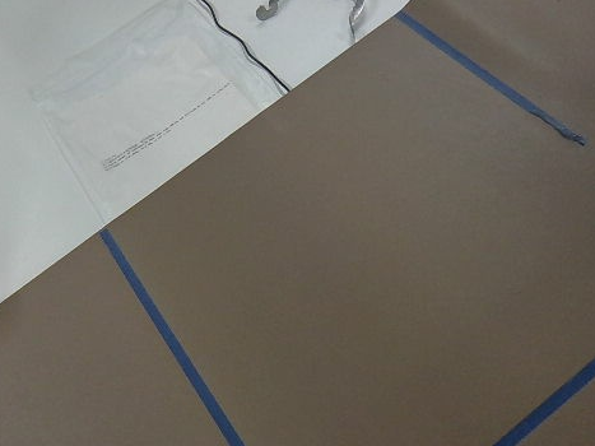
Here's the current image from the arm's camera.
pixel column 42, row 42 z-depth: 95.5cm
pixel column 50, row 310 camera depth: 58.2cm
range to pixel column 333, row 105: 62.8cm
pixel column 288, row 410 z-depth: 48.4cm
